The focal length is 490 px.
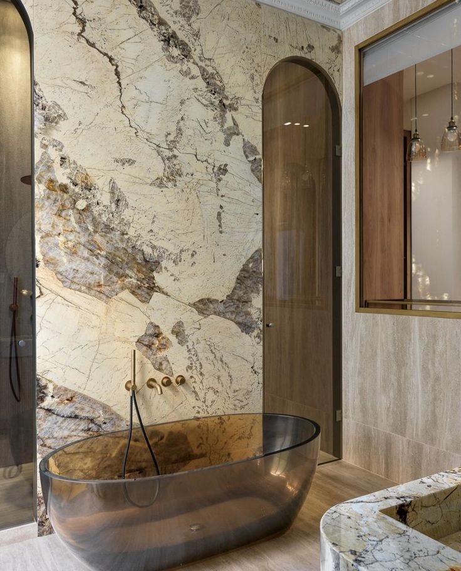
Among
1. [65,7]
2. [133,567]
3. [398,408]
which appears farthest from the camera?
[398,408]

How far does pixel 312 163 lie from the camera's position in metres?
3.29

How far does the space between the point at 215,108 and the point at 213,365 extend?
4.96 feet

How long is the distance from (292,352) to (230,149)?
1.35m

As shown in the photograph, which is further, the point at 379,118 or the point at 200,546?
the point at 379,118

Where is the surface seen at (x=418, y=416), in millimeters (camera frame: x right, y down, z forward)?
(1091, 760, 2854)

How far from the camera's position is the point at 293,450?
2.26 metres

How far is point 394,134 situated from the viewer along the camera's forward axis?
3029 mm

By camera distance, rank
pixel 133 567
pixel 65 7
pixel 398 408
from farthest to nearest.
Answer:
pixel 398 408
pixel 65 7
pixel 133 567

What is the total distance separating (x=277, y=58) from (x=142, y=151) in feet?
3.80

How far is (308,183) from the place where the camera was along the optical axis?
3264 millimetres

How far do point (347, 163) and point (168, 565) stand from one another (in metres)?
2.61

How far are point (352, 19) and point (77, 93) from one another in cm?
195

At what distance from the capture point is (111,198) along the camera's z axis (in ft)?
8.43

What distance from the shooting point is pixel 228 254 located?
2.94m

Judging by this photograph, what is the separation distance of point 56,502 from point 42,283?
1.02 meters

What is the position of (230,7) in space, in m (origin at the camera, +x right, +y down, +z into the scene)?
(0.00, -1.65, 2.93)

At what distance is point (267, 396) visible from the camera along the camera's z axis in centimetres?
312

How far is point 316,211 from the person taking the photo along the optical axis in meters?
3.31

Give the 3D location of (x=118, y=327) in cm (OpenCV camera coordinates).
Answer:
(-59, 22, 260)

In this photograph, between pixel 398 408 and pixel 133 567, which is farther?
pixel 398 408

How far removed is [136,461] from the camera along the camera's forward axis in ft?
8.09

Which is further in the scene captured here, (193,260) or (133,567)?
(193,260)
